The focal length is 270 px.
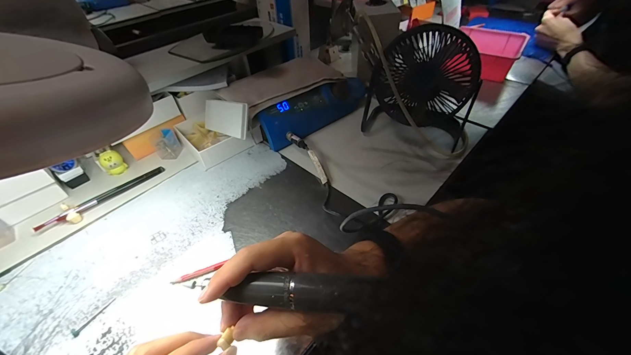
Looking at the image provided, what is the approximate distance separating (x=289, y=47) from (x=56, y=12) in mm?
434

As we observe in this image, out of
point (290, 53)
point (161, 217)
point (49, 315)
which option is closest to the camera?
point (49, 315)

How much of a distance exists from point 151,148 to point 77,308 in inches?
11.60

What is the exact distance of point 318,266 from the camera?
0.711 ft

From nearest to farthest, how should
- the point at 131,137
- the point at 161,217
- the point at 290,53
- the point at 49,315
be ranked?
the point at 49,315
the point at 161,217
the point at 131,137
the point at 290,53

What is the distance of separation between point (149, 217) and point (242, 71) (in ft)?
1.231

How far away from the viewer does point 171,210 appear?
429 millimetres

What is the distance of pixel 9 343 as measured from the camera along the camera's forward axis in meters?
0.304

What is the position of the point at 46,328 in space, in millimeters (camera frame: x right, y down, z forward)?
(-313, 176, 313)

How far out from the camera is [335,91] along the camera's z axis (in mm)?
574

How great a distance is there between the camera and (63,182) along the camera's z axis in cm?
46.5

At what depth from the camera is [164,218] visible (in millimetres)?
419

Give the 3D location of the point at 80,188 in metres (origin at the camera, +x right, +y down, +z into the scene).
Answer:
(-0.422, 0.019, 0.483)

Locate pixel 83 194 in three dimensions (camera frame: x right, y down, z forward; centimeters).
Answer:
(-40.7, 2.9, 47.2)

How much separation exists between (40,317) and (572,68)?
1.200 m

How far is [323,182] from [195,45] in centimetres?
38.4

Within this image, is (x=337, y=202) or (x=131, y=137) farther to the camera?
(x=131, y=137)

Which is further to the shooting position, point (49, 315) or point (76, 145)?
point (49, 315)

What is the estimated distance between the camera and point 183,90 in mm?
532

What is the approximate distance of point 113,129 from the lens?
0.575 feet

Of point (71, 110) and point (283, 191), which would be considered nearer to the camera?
point (71, 110)

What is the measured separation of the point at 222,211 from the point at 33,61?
0.913 ft

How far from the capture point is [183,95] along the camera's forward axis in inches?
21.11
